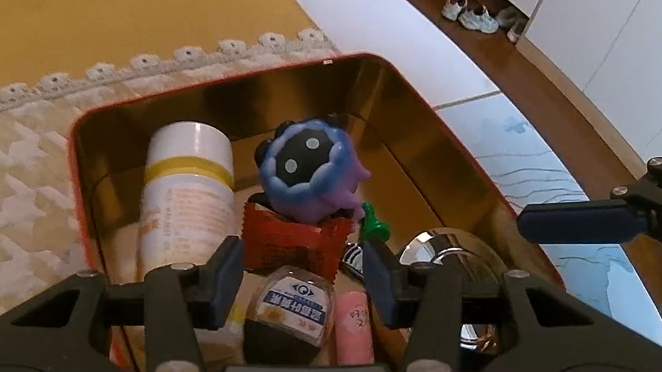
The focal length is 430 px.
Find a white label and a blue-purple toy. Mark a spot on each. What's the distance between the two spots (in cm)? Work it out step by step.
White label: pixel (188, 212), depth ≈ 17.1 cm
Blue-purple toy: pixel (312, 171), depth ≈ 19.6 cm
Offset in the image plane ≈ 5.4 cm
Depth offset = 19.6 - 17.1 = 2.5 cm
Straight-line distance = √(offset in the image plane² + depth offset²) = √(5.4² + 2.5²) = 6.0 cm
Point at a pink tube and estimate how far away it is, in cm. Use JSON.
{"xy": [353, 323], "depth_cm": 18.3}
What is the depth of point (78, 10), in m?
0.331
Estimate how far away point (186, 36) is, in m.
0.328
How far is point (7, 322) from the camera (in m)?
0.062
